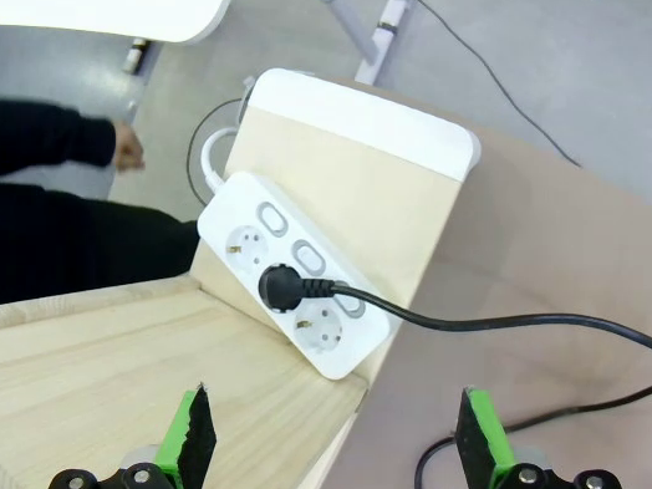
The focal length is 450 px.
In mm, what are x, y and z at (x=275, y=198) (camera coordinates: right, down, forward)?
(-40, -37, 355)

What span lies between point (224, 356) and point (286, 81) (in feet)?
0.79

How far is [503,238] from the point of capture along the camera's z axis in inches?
14.79

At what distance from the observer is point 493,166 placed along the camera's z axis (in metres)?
0.38

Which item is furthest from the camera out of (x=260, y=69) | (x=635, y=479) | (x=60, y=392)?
(x=260, y=69)

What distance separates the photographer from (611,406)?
1.111 feet

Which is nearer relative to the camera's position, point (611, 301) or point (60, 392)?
point (60, 392)

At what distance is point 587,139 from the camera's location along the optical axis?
3.682 ft

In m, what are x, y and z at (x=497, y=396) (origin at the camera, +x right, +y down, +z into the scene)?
(0.158, 0.137, 0.377)

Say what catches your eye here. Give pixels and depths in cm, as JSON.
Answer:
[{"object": "white power strip", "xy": [279, 248], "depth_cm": 35.0}]

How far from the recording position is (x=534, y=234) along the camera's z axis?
367 millimetres

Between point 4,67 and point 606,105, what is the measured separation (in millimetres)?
3016

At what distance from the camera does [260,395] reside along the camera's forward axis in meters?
0.28

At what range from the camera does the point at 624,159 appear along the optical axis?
42.68 inches

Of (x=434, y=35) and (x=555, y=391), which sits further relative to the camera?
(x=434, y=35)

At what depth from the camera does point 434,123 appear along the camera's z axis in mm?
342

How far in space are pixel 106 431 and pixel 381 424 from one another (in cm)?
29.2

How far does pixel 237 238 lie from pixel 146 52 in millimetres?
1730
